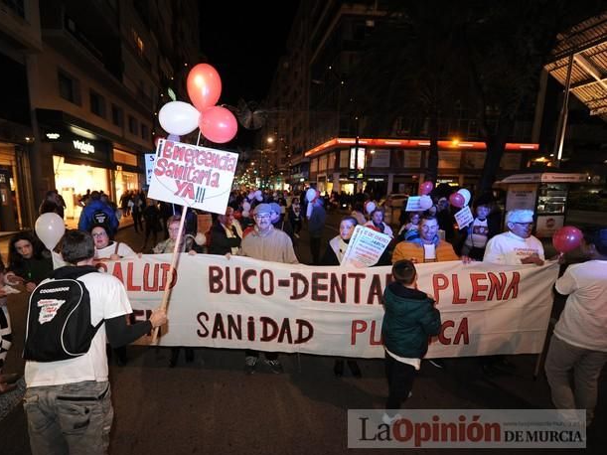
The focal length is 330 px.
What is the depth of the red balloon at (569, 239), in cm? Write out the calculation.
Endpoints: (552, 238), (583, 238)
Real size ≈ 33.8 cm
Size in the image = 583 − 552 = 31 px
Depth = focal length × real size ÷ size in the image = 330 × 33.8 ÷ 31 = 359.8 cm
